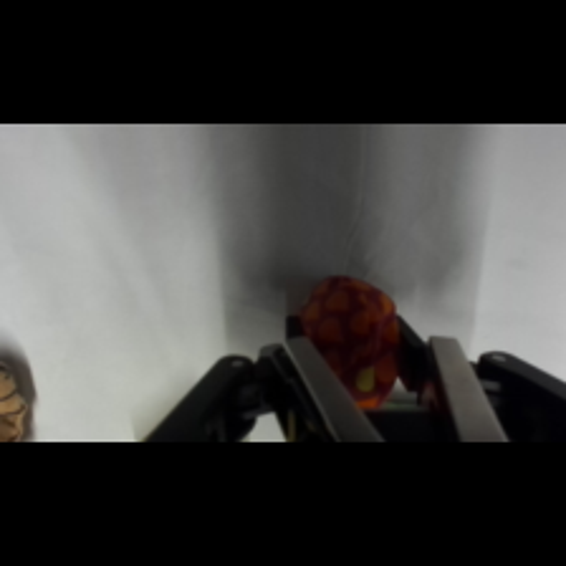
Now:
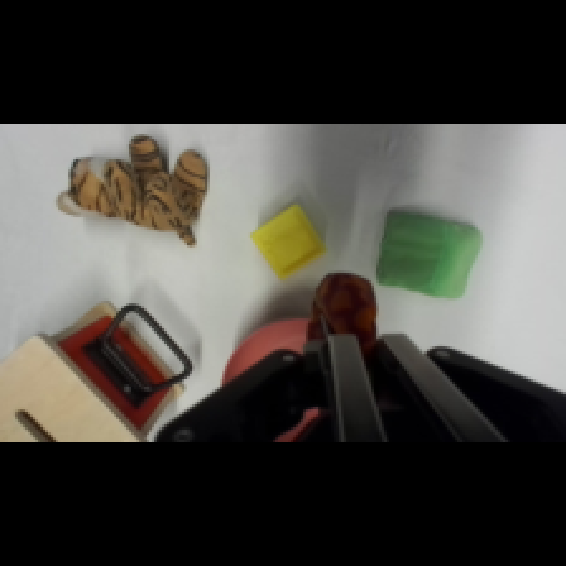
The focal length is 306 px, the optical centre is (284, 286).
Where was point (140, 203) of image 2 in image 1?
out of view
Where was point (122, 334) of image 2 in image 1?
out of view
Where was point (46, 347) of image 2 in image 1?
out of view
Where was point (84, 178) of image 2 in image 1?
out of view
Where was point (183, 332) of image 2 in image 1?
out of view
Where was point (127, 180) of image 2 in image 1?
out of view
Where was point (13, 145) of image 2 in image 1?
out of view
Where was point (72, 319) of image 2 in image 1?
out of view
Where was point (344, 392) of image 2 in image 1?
on the gripper
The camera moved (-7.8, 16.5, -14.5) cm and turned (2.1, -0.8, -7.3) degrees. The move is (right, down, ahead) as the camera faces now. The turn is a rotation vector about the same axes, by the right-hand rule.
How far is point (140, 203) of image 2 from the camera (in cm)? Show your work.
Match in image 1: out of view, so can't triangulate
Depth by eye: about 28.6 cm
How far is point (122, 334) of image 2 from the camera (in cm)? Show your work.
Match in image 1: out of view, so can't triangulate
Depth by eye: about 36.7 cm
